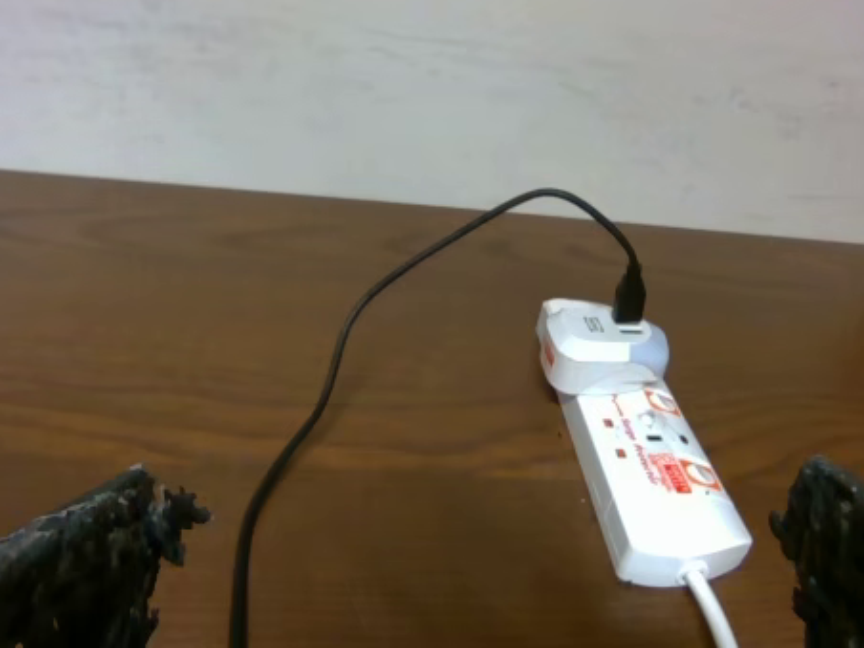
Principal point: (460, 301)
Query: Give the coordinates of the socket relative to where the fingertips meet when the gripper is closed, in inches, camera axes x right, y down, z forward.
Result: (3.8, 2.0, 8.2)
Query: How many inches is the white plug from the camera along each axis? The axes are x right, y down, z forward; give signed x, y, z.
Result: (2.9, 0.9, 13.7)
